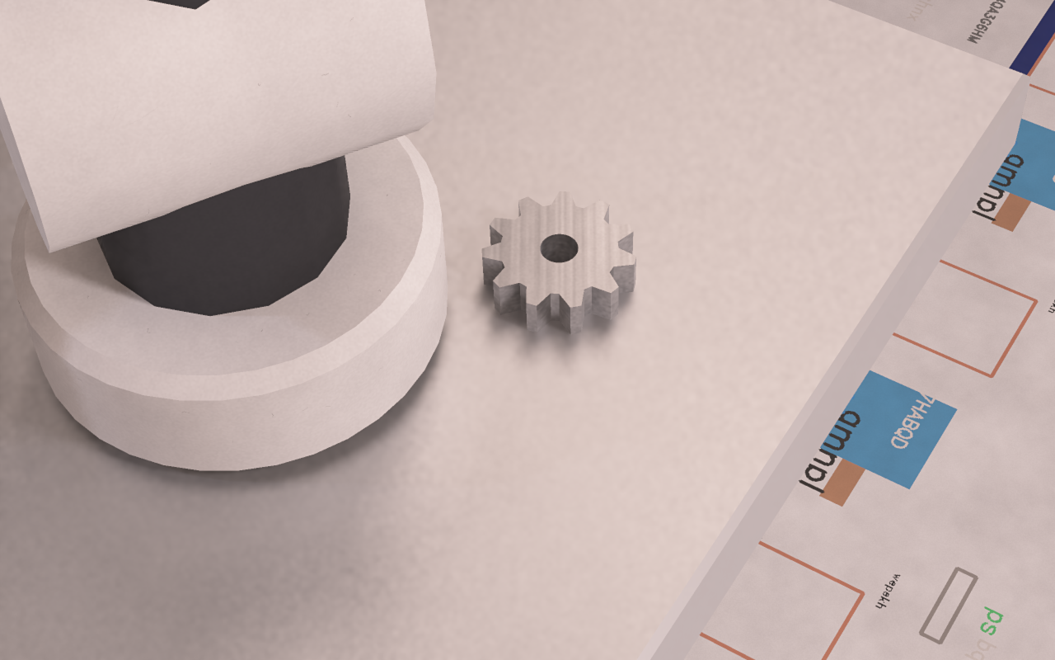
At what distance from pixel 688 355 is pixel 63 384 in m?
0.149

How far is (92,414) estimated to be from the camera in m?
0.451

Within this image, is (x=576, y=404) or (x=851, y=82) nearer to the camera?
(x=576, y=404)

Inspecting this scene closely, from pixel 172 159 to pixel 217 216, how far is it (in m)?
0.033

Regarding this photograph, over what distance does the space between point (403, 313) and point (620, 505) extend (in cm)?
6.6

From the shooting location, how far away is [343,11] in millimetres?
383

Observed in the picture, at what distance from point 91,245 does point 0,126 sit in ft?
0.127

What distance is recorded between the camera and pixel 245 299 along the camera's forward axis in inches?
17.28

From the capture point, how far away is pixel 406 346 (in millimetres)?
454

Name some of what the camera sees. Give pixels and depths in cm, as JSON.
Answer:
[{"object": "gear", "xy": [551, 282], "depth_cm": 47.7}]

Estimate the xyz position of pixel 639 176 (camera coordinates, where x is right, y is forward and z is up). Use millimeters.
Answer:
(29, 513, 40)

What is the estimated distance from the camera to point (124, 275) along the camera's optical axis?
0.443 meters

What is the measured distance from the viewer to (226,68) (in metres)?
0.378

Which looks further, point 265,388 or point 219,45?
point 265,388

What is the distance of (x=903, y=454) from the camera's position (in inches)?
48.85

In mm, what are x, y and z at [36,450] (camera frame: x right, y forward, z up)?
(-116, 462, -29)

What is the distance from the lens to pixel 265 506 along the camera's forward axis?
45.0cm

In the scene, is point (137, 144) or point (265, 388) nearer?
point (137, 144)
